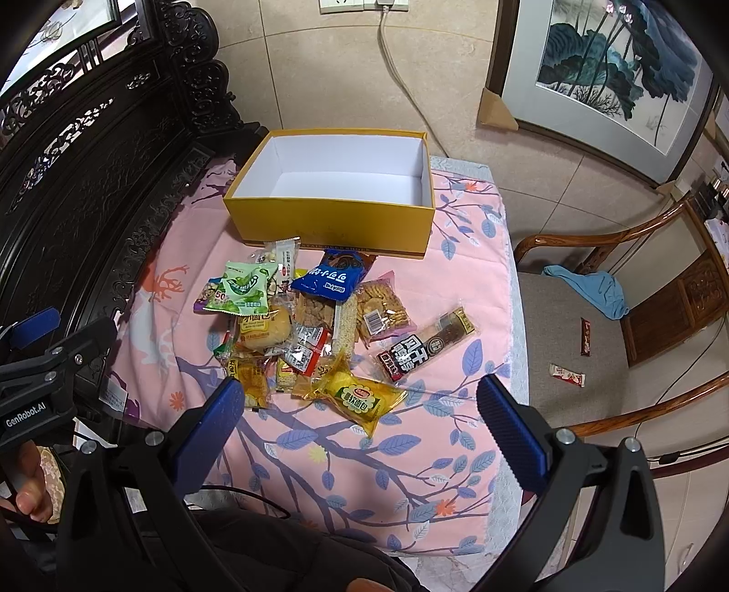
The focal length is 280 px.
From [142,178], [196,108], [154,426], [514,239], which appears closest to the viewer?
[154,426]

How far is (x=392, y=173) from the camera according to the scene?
1.864 feet

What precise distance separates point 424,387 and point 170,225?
1.988 ft

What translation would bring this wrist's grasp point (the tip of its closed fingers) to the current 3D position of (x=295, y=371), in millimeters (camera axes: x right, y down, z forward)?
(-89, 62, 229)

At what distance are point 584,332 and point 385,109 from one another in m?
0.82

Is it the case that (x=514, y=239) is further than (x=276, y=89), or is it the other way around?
(x=514, y=239)

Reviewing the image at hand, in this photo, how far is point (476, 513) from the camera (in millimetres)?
271

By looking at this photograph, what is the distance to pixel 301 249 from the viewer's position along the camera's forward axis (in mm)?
479

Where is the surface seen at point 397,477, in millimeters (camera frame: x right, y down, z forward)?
(46, 231, 305)

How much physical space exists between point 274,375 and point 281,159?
0.46m

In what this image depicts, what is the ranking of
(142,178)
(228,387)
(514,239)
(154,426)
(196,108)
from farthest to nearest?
1. (514,239)
2. (196,108)
3. (142,178)
4. (154,426)
5. (228,387)

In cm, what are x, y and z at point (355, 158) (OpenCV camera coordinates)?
(-1.3, -29.5, 54.2)

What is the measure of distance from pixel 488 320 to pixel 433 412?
0.546ft

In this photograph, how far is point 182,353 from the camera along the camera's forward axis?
1.237 feet

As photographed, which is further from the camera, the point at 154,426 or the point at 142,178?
the point at 142,178

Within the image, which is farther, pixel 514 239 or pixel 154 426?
pixel 514 239

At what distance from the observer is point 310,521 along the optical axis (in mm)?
274

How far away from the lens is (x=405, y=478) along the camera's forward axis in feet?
1.00

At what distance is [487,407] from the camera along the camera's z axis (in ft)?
0.33

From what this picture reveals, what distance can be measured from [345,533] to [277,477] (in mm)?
118

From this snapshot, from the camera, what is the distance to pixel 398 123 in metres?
0.56

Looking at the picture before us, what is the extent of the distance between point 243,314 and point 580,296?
92.5cm

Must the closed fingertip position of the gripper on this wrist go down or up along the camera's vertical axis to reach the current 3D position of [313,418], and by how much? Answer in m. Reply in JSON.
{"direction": "down", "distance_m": 0.124}

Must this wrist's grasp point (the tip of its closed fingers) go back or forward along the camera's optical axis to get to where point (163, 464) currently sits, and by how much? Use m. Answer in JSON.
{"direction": "back", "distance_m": 0.075}

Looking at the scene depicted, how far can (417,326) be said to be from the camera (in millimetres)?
407

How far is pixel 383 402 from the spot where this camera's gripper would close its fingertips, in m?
0.19

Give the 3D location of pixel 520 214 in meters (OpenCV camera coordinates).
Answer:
(0.492, -0.258, 0.742)
